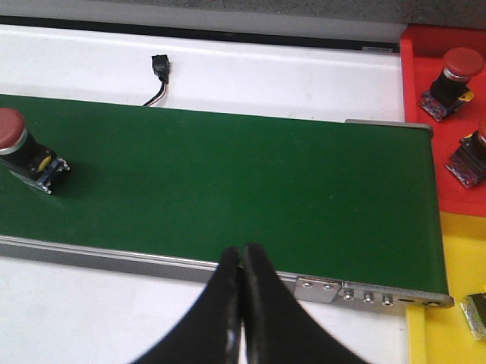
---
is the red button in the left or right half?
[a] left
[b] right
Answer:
a
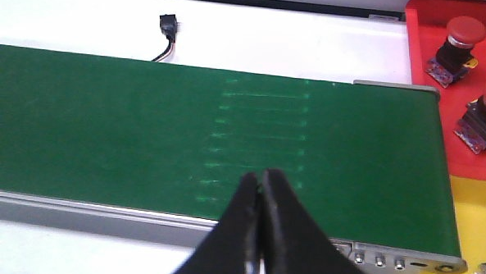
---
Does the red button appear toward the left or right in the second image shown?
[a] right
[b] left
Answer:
a
